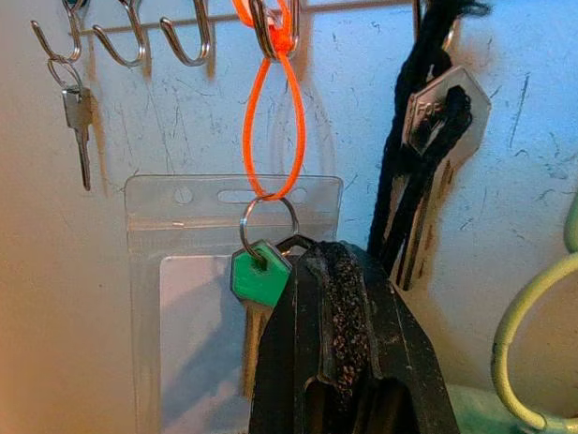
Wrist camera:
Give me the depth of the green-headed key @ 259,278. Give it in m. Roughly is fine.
Approx. 0.11 m.
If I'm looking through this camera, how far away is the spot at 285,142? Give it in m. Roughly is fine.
Approx. 0.12 m.
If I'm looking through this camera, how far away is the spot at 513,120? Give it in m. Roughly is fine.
Approx. 0.09 m.
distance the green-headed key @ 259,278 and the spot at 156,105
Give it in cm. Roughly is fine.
Approx. 8 cm.
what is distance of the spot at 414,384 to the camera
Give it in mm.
Approx. 66 mm.
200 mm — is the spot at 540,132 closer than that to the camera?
Yep.
